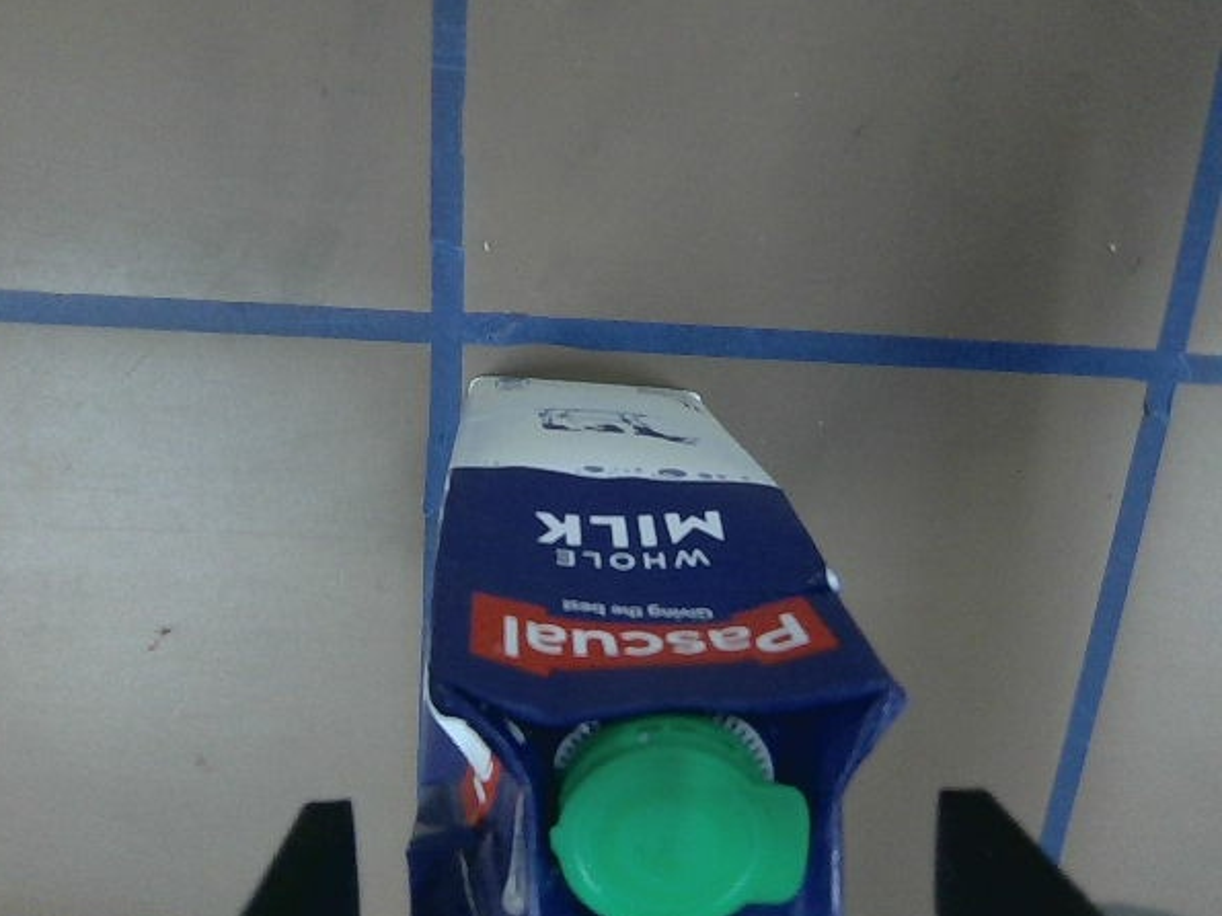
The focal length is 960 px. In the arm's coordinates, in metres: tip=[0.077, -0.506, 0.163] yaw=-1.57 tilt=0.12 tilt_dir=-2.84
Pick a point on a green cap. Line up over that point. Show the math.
Green cap: pixel (676, 834)
Spot straight below the gripper: (639, 814)
Error right in the image ≈ 0.002 m
Error up in the image ≈ 0.014 m (as if seen from straight overhead; perspective puts the point's pixel below the landing spot)
Image right, in the arm's axes = (cos(yaw), sin(yaw)) = (cos(-1.57), sin(-1.57)) = (0.001, -1.000)
Image up, in the arm's axes = (-sin(yaw), cos(yaw)) = (1.000, 0.001)
Move = error right × image right + error up × image up = 0.002 × (0.001, -1.000) + 0.014 × (1.000, 0.001) = (0.014, -0.002) m
Target = tip + move = (0.077, -0.506) + (0.014, -0.002) = (0.091, -0.508) m
Length of the move = √(0.014² + (-0.002)²) = 0.014 m
Already lined up (within 0.02 m)? 0.014 < 0.02, so yes
